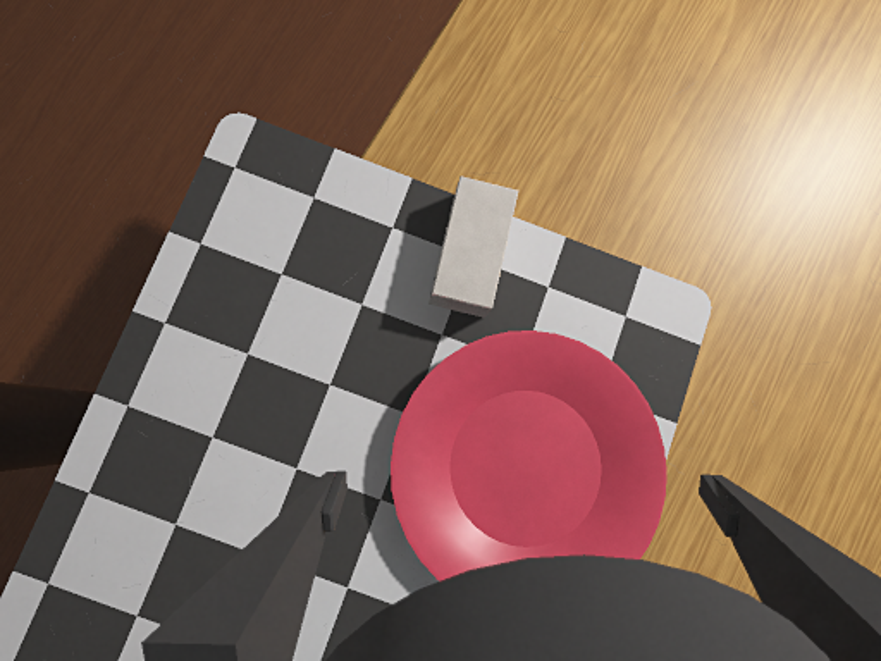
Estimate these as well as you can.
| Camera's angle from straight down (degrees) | 9 |
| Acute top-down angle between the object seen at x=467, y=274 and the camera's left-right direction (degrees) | 77 |
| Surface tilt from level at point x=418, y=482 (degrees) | 20 |
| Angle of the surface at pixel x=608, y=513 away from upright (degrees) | 67 |
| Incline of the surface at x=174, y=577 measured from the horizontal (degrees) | 0 |
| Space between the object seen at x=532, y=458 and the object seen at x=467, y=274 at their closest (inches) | 0.6 |
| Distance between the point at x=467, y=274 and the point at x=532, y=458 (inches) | 5.1 |
